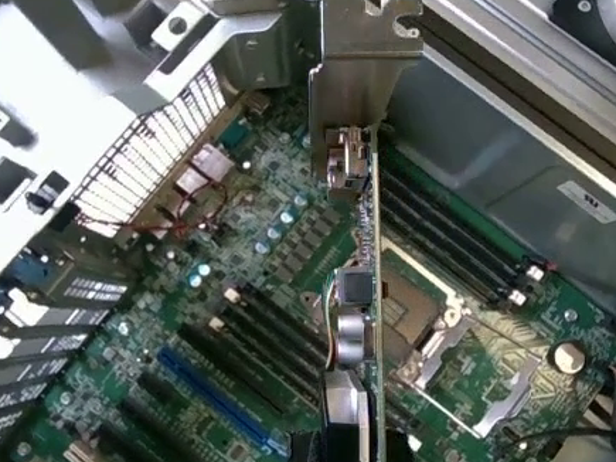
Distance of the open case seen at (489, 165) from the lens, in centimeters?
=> 30.7 centimeters
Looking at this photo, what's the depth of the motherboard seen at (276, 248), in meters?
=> 0.380 meters
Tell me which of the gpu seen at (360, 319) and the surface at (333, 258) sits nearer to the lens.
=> the gpu seen at (360, 319)
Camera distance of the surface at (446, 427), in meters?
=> 0.361 meters
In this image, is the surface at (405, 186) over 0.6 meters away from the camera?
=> no
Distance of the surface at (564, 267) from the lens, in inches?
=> 14.1 inches
